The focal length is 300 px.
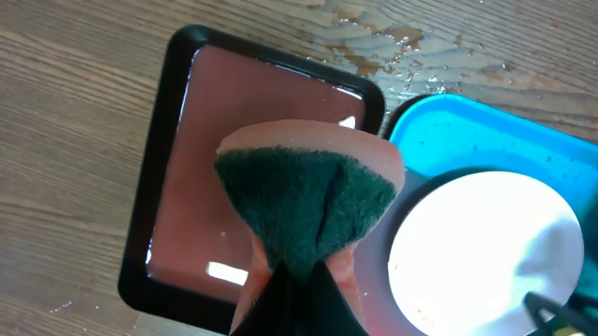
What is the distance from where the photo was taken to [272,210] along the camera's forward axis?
0.342ft

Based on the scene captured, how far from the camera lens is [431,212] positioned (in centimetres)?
29.2

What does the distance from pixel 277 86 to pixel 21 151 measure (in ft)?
0.89

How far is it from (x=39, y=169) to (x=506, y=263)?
0.49m

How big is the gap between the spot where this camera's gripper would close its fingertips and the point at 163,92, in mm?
225

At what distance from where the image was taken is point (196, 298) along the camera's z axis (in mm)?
327

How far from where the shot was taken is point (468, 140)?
0.29 m

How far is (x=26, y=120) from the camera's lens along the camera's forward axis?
0.983ft

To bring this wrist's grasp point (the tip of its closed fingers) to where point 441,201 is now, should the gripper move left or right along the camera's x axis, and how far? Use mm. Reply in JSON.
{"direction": "right", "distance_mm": 136}

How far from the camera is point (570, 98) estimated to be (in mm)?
287

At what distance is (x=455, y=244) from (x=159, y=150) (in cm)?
30.3

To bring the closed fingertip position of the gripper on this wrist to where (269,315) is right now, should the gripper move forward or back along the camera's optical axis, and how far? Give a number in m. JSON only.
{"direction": "back", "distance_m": 0.034}

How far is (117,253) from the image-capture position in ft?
1.07

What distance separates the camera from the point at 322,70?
271 mm

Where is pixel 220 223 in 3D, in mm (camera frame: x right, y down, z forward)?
(-82, 57, 314)

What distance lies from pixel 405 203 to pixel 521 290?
15.5cm

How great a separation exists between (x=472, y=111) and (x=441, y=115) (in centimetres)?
2.8

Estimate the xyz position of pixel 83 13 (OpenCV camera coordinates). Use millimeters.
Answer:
(-203, -145, 281)

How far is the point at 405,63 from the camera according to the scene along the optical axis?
28.4 centimetres

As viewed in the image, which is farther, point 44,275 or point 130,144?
point 44,275

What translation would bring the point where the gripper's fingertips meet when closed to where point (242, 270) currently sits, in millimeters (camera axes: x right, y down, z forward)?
(-61, 75, 229)

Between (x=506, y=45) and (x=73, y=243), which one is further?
(x=73, y=243)

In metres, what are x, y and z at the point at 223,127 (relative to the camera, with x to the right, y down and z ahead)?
(-0.074, -0.040, 0.294)

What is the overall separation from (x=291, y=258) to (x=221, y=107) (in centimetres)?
22.3
